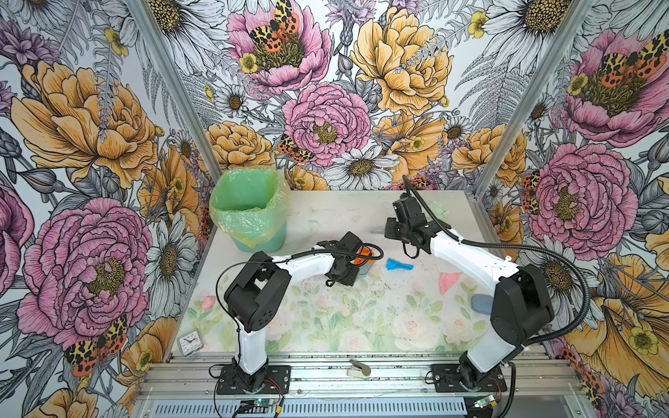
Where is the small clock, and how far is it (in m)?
(190, 343), 0.793 m
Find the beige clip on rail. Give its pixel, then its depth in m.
(357, 369), 0.754 m
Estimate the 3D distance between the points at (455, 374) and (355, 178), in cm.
82.1
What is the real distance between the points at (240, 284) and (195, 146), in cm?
73.2
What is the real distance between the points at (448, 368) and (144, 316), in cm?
88.5
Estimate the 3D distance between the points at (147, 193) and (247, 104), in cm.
44.0
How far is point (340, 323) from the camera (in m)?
0.86
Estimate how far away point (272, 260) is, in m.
0.54
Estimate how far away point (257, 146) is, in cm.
107.6
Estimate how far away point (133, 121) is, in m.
0.71
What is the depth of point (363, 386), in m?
0.75
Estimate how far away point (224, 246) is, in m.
1.02
